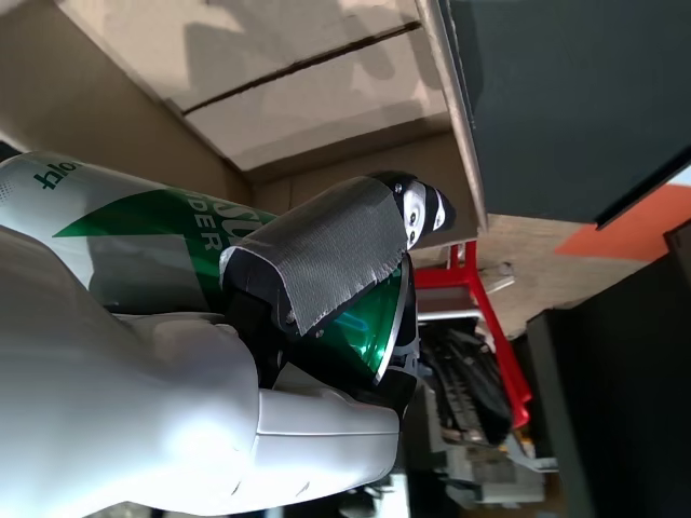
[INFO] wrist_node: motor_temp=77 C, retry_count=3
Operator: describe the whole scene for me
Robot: A white robot hand with black and grey finger parts is at a green and white cylindrical container, with an open cardboard box behind it. To the right there are dark panels, a red frame-like object and an orange patch on the floor. The background is cluttered and a bit blurry.
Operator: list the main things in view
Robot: A white and black robot hand, a green and white cylindrical container, an open cardboard box, a red frame-like object and some dark panels.
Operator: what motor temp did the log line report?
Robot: The motor temp was reported as 77 C.
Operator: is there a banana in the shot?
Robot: No, no banana visible.
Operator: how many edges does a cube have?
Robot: 12 edges
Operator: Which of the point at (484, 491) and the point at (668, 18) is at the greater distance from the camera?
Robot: the point at (484, 491)
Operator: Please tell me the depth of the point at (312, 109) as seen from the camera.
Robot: ~291 millimetres
